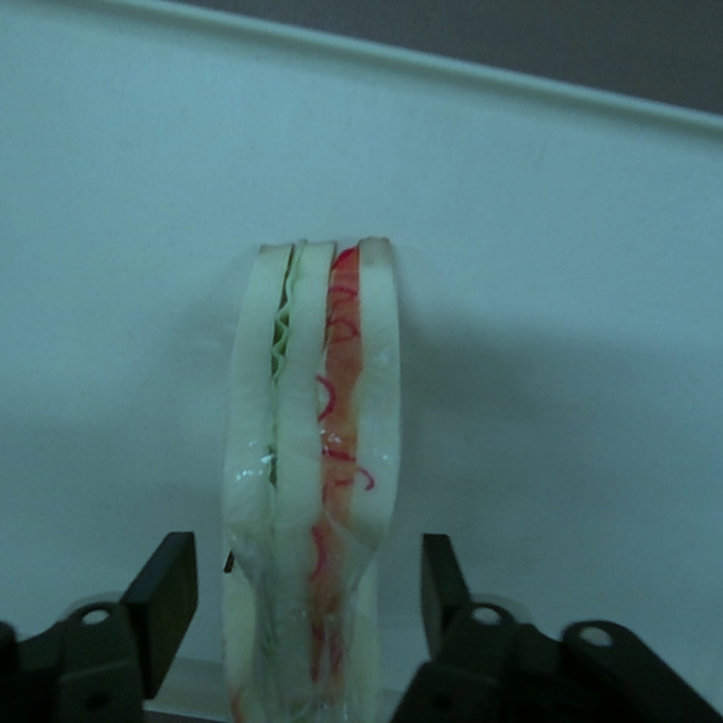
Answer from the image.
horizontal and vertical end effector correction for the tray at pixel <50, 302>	Left: 0.099 metres, up: 0.068 metres.
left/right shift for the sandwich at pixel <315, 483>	Right: 0.002 metres.
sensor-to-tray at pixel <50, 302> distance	0.212 metres.
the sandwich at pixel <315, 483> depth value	0.153 metres.
